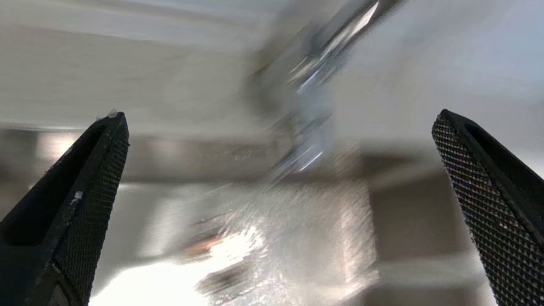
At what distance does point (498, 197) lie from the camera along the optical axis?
8.6 centimetres

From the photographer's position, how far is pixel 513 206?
0.081m

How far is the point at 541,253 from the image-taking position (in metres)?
0.073

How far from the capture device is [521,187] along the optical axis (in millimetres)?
86

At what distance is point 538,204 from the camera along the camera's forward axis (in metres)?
0.081

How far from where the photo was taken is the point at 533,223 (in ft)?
0.252

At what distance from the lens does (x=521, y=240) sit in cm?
7.9
